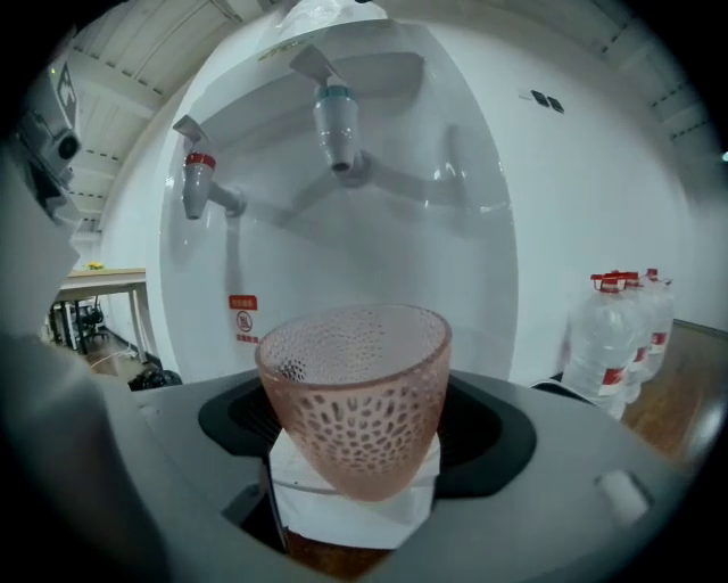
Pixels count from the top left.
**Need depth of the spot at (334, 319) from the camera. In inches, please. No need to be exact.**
4 inches.

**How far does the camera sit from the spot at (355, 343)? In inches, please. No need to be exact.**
I'd estimate 4 inches.

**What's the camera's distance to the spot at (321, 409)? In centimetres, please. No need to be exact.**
That's 4 centimetres.

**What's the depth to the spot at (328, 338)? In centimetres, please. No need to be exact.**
Looks like 10 centimetres.

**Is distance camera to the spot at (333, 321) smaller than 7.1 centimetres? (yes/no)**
No

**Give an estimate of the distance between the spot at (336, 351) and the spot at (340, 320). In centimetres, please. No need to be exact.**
The distance is about 2 centimetres.

